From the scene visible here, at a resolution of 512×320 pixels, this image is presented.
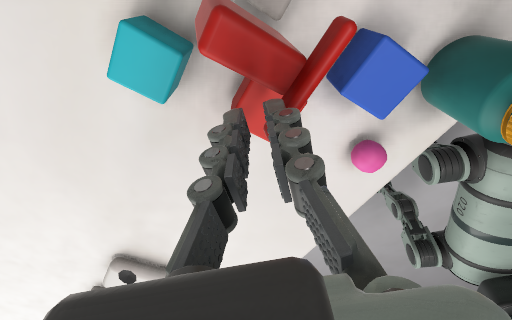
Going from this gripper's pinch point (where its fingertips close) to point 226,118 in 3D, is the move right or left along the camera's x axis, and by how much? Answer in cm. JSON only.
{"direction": "left", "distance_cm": 1.9}

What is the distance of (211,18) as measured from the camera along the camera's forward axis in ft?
0.44

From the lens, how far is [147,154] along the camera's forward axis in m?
0.34

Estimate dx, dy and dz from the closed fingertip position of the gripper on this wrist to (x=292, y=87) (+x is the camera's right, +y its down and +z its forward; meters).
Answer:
(0.024, -0.032, 0.016)

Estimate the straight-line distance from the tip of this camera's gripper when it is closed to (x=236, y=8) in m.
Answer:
0.08

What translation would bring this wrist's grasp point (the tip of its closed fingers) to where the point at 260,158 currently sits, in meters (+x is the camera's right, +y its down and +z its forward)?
(0.006, 0.015, 0.198)

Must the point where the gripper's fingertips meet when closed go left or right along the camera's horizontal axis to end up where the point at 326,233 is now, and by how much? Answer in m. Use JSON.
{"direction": "right", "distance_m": 0.019}

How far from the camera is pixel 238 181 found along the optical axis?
10.7 centimetres

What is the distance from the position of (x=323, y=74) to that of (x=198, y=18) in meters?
0.10

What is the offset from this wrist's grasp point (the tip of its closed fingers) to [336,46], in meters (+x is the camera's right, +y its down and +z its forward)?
(0.046, -0.049, -0.008)

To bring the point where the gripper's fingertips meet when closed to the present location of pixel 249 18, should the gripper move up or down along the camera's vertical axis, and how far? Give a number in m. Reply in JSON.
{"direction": "up", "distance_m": 0.072}

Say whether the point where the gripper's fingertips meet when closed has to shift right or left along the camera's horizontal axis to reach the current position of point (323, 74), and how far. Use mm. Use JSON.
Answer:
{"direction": "right", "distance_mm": 41}

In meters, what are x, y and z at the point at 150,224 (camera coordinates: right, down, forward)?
(-0.183, 0.112, 0.420)

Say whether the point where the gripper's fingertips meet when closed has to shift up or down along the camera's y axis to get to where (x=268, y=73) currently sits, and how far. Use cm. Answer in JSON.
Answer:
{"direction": "up", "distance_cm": 3.9}

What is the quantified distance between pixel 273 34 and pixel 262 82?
3.1cm

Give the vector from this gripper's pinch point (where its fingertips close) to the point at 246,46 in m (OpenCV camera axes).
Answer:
(-0.006, -0.050, -0.005)

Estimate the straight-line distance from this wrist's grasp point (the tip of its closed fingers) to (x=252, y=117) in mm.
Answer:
100

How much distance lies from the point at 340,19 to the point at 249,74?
0.201 feet

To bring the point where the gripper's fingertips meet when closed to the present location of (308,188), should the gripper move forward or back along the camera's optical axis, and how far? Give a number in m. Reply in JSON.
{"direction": "back", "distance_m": 0.066}

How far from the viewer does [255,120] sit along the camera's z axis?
0.812 ft
